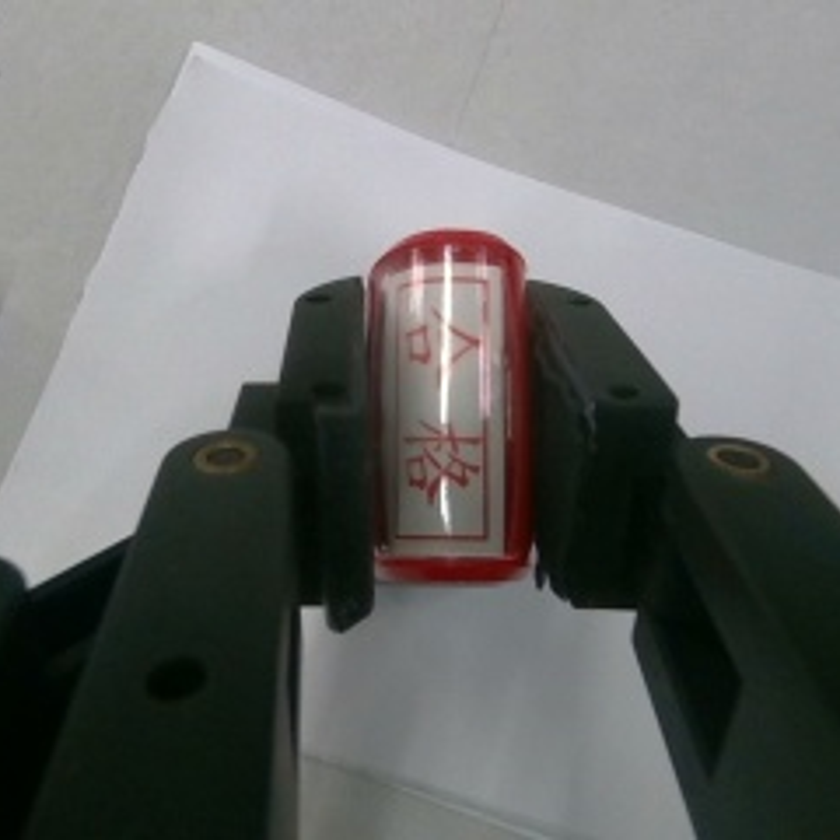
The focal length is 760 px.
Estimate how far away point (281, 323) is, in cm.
13.3
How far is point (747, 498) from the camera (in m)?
0.074
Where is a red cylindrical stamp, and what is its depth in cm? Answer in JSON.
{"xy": [446, 323], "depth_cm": 10.3}
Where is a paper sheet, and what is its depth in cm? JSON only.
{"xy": [474, 698], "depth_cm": 12.7}
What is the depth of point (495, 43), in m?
0.147
